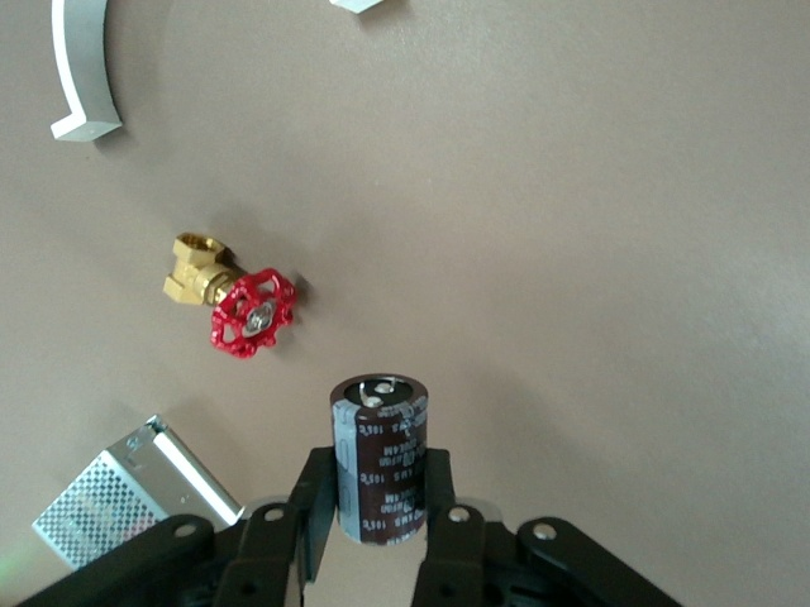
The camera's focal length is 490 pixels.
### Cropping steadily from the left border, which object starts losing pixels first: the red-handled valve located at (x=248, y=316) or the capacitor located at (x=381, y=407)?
The red-handled valve.

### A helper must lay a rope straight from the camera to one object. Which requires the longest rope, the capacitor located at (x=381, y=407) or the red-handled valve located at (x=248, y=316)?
The red-handled valve.

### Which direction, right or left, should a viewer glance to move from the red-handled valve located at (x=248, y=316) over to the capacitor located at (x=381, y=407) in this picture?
Right.

